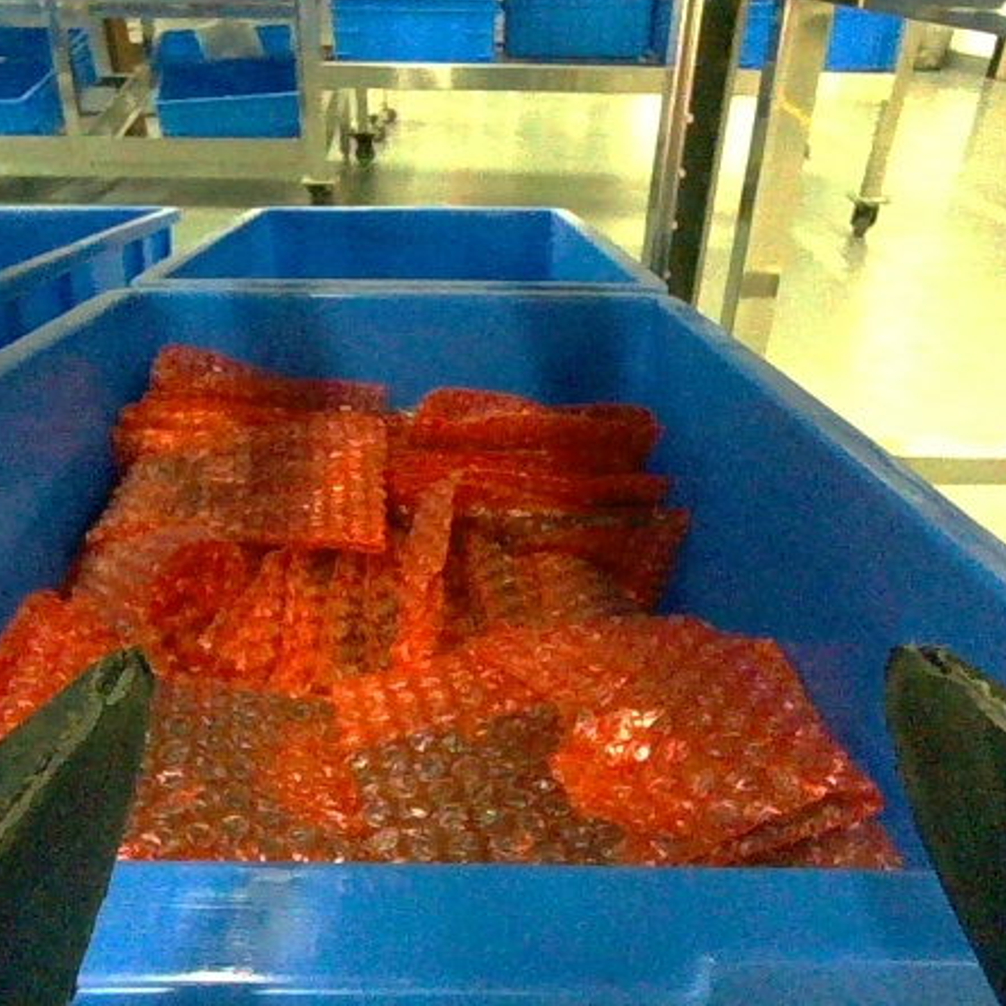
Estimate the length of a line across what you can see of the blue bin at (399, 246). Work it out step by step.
Actual size ≈ 35.1 cm
Edge pixels: (198, 245), (619, 249)
Size in pixels = √((619 − 198)² + (249 − 245)²) = 421 px
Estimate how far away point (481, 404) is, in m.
0.493
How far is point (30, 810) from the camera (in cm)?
7.3
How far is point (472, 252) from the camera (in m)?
1.016
